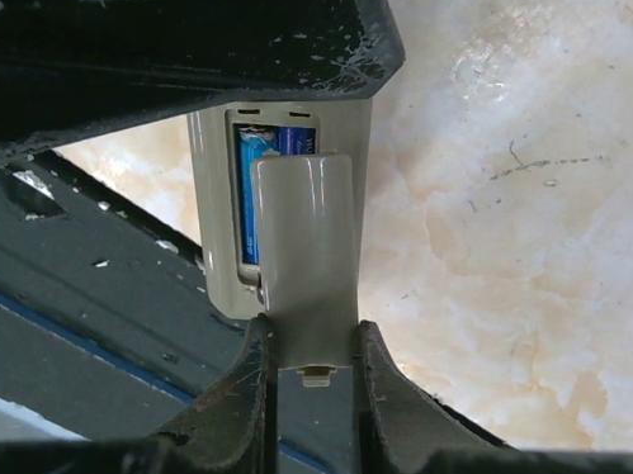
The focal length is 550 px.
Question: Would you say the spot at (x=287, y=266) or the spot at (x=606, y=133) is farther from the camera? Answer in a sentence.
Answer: From the camera's viewpoint, the farther of the spot at (x=287, y=266) and the spot at (x=606, y=133) is the spot at (x=606, y=133).

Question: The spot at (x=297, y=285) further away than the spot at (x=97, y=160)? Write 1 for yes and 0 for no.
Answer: 0

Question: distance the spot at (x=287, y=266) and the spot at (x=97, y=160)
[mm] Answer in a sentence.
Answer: In the real scene, the spot at (x=287, y=266) and the spot at (x=97, y=160) are separated by 81 mm, point to point.

